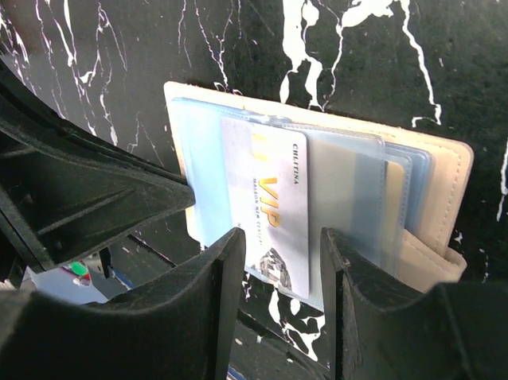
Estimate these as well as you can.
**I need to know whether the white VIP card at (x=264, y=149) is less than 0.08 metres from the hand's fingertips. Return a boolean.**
True

